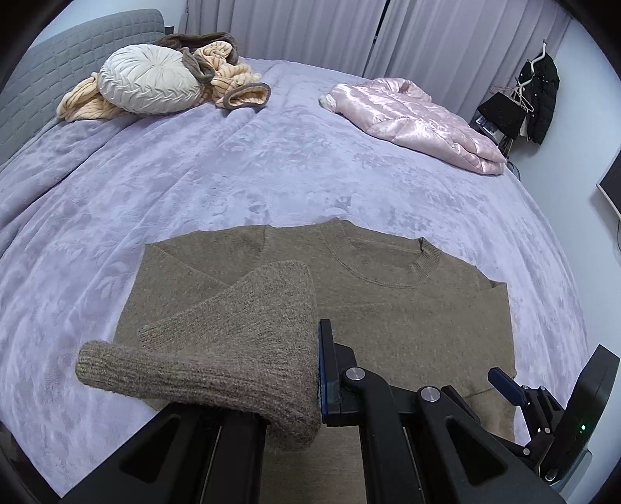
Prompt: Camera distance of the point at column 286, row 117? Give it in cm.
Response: About 50.8 centimetres

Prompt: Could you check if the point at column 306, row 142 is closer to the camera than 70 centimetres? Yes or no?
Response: Yes

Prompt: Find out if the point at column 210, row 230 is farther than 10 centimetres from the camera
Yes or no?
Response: Yes

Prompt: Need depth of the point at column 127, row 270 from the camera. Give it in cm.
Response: About 22.4 centimetres

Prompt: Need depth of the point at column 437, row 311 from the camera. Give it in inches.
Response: About 10.7 inches

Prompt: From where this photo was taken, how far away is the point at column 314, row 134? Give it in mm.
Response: About 464 millimetres

